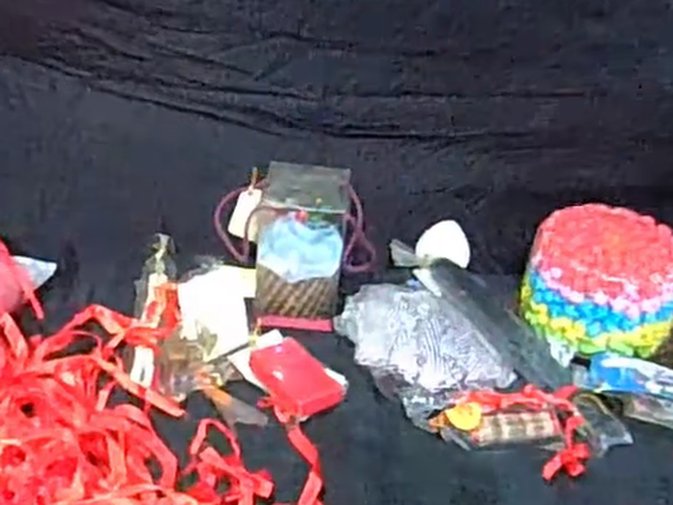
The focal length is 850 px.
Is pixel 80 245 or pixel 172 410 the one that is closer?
pixel 172 410

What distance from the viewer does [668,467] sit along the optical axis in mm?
607

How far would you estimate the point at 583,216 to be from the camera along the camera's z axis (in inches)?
28.84

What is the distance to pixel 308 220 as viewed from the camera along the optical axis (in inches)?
27.54

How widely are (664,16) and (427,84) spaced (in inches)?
8.18

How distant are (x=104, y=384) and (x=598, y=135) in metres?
0.519

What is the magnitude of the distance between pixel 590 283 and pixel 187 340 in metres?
0.324

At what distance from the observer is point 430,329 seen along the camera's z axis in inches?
26.15

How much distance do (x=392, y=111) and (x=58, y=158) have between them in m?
0.309

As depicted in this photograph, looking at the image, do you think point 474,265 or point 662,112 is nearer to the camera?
point 662,112

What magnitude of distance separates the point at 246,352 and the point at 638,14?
43.3 centimetres

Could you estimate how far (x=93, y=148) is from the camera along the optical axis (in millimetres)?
783

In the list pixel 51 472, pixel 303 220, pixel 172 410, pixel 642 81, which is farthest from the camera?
pixel 642 81

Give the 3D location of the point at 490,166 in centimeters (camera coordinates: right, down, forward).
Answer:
(15.5, -8.7, 85.0)

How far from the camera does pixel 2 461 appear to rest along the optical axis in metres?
0.529

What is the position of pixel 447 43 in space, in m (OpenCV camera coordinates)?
(0.096, -0.179, 0.729)

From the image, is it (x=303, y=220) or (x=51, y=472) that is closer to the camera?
(x=51, y=472)

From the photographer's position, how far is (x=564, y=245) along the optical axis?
0.694 m

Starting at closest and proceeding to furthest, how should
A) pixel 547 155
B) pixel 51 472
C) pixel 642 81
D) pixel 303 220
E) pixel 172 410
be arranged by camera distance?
1. pixel 51 472
2. pixel 172 410
3. pixel 303 220
4. pixel 642 81
5. pixel 547 155

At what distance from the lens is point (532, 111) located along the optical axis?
2.639 feet

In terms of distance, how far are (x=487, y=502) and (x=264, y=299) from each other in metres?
0.248

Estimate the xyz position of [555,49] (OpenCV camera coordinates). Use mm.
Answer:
(195, -181, 753)

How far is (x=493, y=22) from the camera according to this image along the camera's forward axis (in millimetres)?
718
